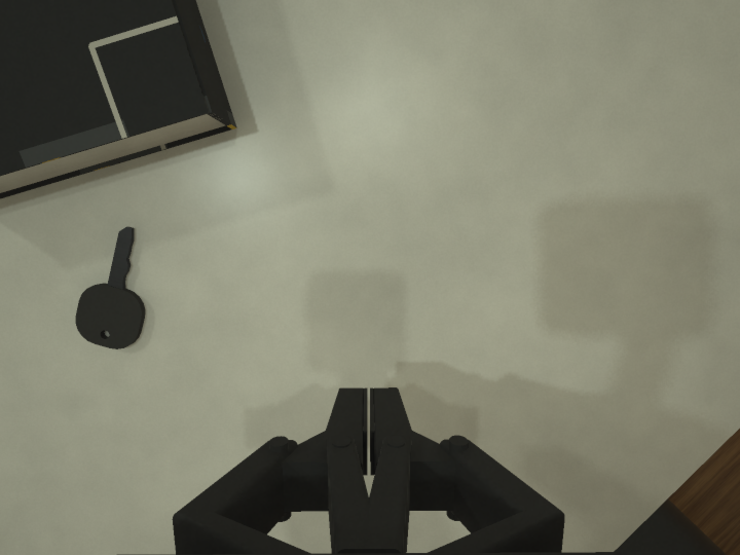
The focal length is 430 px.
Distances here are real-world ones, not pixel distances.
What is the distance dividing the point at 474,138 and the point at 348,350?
108mm

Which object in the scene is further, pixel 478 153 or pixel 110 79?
pixel 478 153

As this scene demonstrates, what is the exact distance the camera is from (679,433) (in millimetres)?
206

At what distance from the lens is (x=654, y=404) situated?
0.667ft

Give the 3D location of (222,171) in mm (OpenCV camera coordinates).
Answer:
(-63, -45, 184)

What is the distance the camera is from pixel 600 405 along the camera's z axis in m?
0.20

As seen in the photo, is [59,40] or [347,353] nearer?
[59,40]

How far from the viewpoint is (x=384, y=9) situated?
0.573ft

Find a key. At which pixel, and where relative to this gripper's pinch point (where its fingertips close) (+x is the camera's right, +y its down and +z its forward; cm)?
[112,303], offset (-11.2, -3.1, 4.8)

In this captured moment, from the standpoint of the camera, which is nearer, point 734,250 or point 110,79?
point 110,79

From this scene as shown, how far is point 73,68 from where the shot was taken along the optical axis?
148mm

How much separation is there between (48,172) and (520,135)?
194mm

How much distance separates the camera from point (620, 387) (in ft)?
0.66

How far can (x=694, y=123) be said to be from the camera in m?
0.18

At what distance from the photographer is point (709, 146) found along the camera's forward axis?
18.5 cm

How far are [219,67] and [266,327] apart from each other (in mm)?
111

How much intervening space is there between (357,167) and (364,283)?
0.05 metres

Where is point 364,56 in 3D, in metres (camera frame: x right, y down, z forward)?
(-0.002, -0.091, 0.177)
